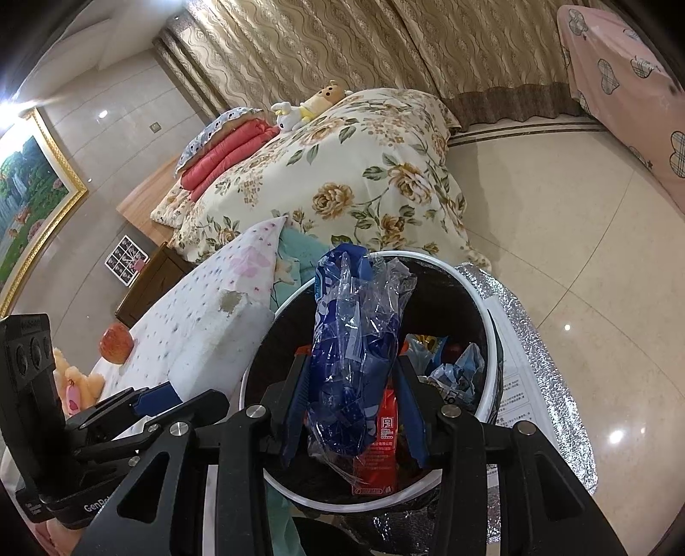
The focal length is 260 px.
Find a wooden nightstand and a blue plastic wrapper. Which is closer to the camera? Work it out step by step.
Wooden nightstand: at (165, 269), depth ≈ 126.0 cm
Blue plastic wrapper: at (362, 298), depth ≈ 11.6 cm
Depths: 11.6 < 126.0
Closer: blue plastic wrapper
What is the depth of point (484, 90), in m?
1.112
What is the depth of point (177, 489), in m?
0.041
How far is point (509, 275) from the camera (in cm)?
64.2
